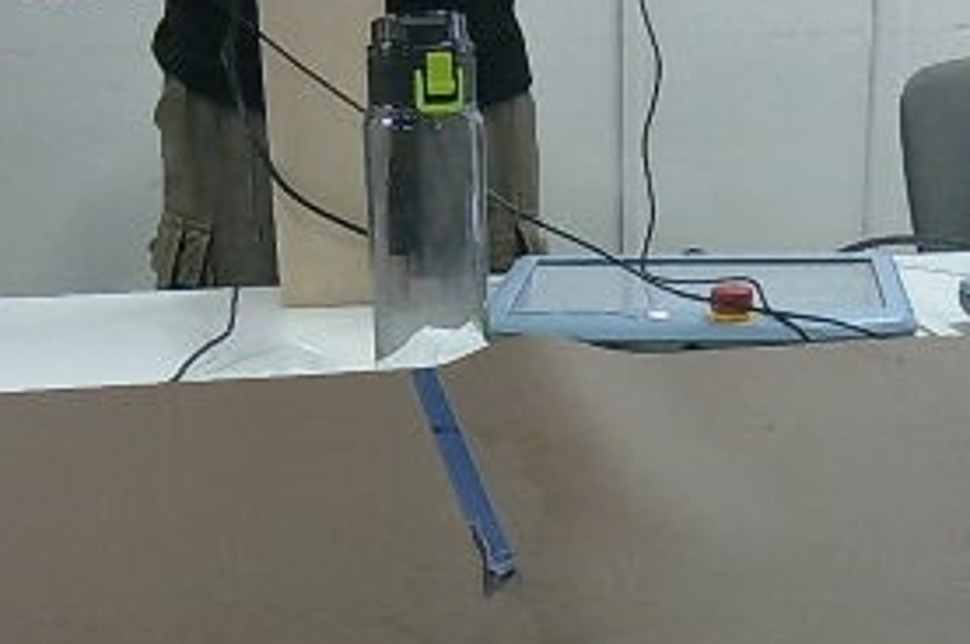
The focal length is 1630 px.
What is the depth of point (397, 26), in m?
0.899
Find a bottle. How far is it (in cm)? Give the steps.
Position in the image: (421, 124)
Opposite edges: (419, 15), (432, 330)
Apparent size = √((432 − 419)² + (330 − 15)²) = 315 px
Actual size ≈ 17.5 cm
Depth = focal length × actual size ÷ apparent size = 1630 × 17.5 ÷ 315 = 90.6 cm
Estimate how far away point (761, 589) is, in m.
0.466
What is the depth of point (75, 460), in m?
0.584
